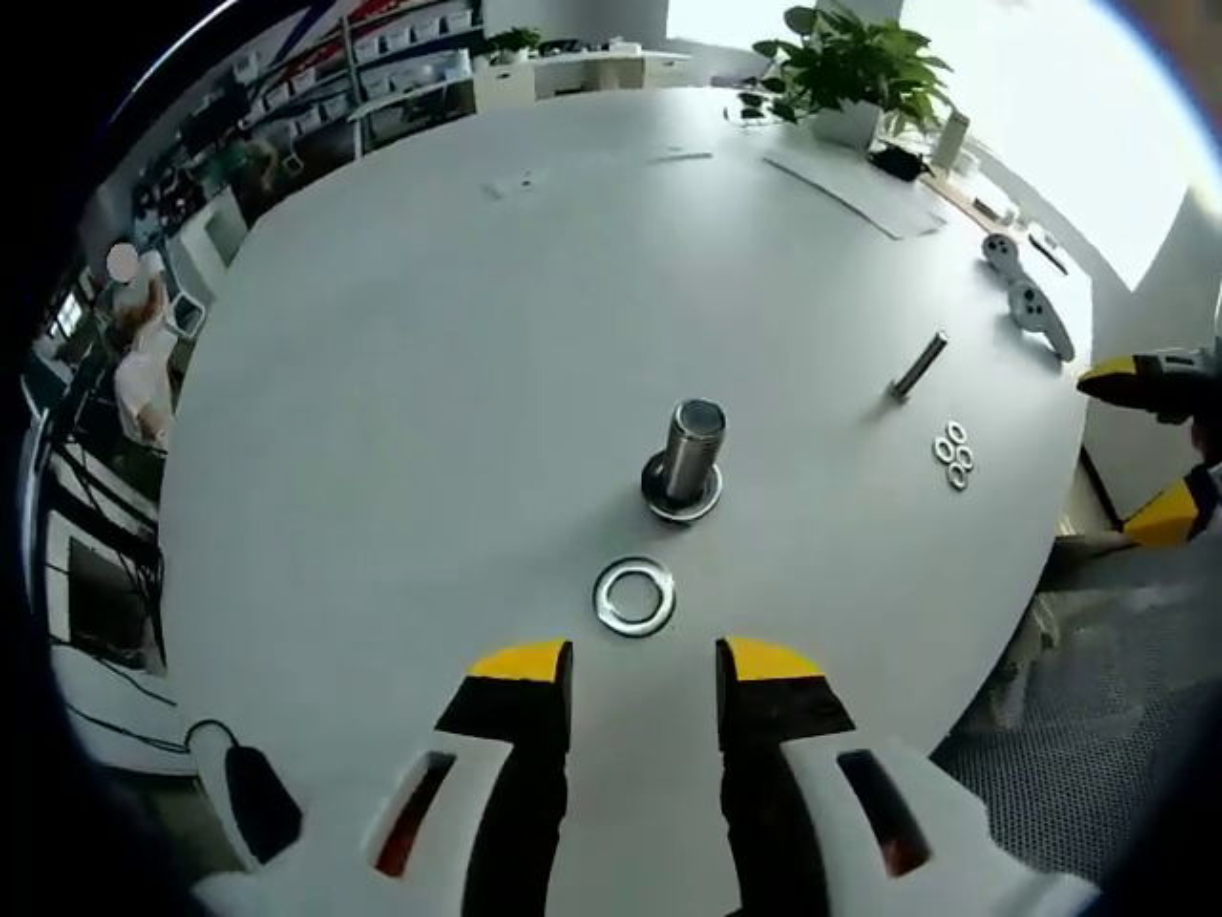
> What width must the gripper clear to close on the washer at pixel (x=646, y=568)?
1.4 inches
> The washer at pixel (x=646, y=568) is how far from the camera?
7.0 inches
